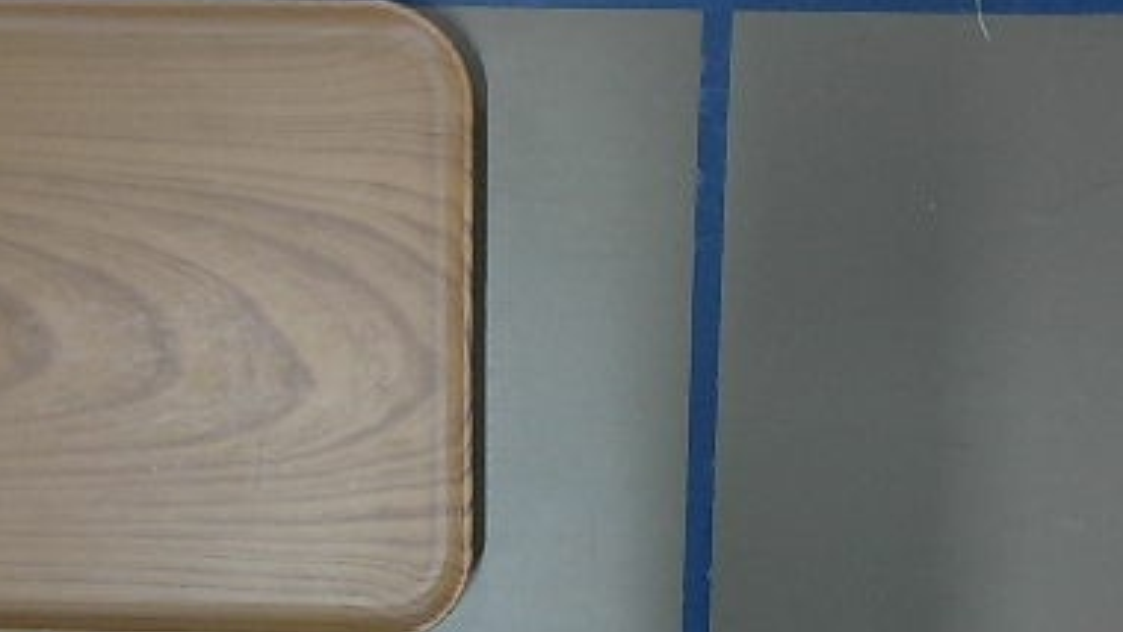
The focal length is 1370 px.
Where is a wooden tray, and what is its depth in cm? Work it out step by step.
Location: (36, 311)
Endpoints: (40, 627), (46, 1)
Apparent span = √((46 − 40)² + (627 − 1)²) = 626 px
Physical span ≈ 22.3 cm
Distance = focal length × physical span ÷ apparent span = 1370 × 22.3 ÷ 626 = 48.8 cm
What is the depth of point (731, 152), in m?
0.47
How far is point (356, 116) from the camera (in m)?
0.47
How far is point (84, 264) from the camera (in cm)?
47.6
